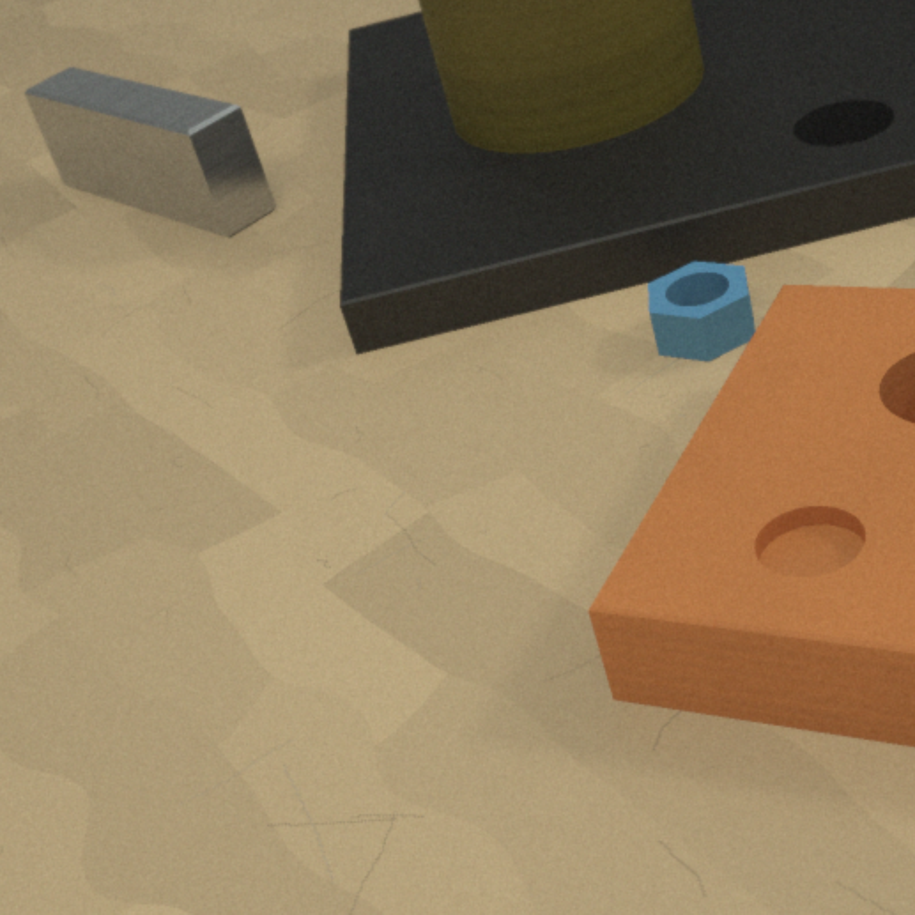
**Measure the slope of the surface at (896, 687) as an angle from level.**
Approximately 90°.

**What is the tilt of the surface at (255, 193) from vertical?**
Approximately 0°.

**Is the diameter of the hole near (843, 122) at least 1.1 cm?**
Yes.

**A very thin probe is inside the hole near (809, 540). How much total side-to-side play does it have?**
Approximately 1.3 cm.

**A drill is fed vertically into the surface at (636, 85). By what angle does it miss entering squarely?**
Approximately 90°.

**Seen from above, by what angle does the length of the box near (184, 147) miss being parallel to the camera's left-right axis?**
Approximately 47°.

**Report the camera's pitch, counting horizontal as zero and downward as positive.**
Approximately 33°.

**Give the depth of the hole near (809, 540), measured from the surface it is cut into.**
Approximately 0.3 cm.

